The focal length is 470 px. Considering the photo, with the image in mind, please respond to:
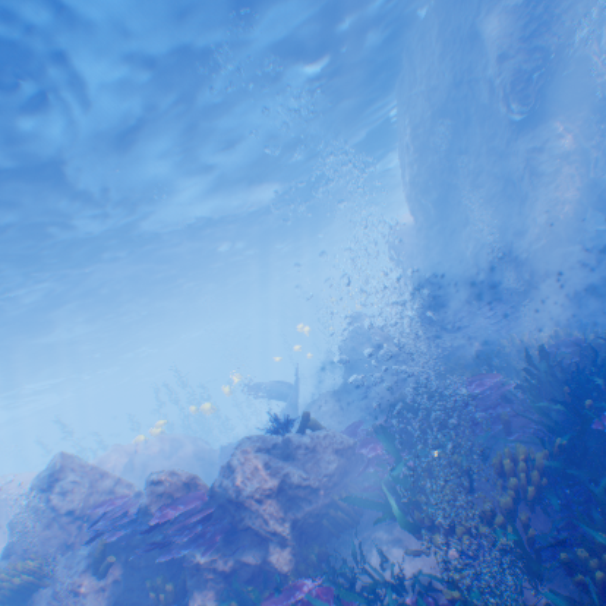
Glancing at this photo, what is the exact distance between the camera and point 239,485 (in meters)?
7.81

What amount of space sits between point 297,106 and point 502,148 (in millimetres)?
7556

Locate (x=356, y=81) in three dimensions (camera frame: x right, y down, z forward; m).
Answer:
(2.13, -8.09, 18.60)

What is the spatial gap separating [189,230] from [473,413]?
65.5 ft

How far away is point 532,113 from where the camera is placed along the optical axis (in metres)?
14.9

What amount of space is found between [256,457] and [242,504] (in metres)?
0.83

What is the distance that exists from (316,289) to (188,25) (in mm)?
43944

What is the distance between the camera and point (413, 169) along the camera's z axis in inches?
780

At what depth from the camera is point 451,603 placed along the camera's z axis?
18.4ft

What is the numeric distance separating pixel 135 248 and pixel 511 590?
75.3 feet

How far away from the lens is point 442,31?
1613cm

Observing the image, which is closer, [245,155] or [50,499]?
[50,499]

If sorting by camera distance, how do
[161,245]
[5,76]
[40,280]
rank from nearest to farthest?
[5,76], [40,280], [161,245]

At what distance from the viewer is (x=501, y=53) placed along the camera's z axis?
540 inches

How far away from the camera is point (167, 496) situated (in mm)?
8559

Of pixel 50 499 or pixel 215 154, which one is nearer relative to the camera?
pixel 50 499

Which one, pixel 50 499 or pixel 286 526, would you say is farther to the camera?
pixel 50 499

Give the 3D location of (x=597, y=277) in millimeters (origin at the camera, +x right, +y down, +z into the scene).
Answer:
(9502, -790, 14331)

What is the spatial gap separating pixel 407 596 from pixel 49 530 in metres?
8.25

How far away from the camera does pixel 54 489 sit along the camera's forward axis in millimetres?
10835

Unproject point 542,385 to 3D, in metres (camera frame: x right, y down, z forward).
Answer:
(4.45, 1.54, 8.13)

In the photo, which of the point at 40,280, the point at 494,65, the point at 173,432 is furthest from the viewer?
the point at 40,280

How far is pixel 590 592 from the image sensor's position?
175 inches
